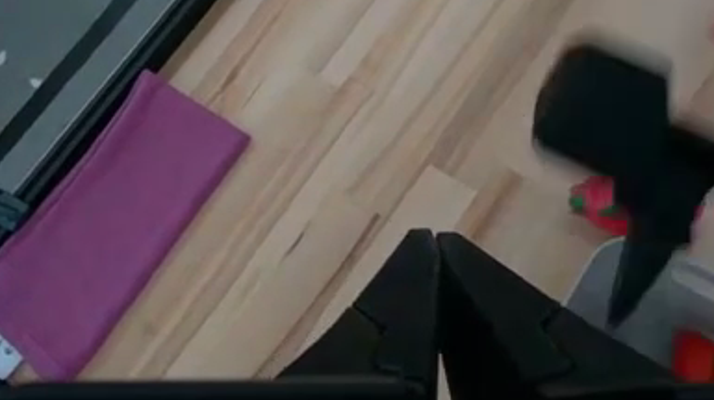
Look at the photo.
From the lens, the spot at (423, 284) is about 8.2 cm away.
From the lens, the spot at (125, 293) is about 45.3 cm away.
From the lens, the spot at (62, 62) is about 171.0 cm away.
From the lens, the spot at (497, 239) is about 40.9 cm away.
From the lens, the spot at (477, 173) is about 42.6 cm away.
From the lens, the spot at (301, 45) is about 49.3 cm away.
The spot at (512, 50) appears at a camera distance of 44.8 cm.
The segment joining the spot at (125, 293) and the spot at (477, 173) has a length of 27.2 cm.
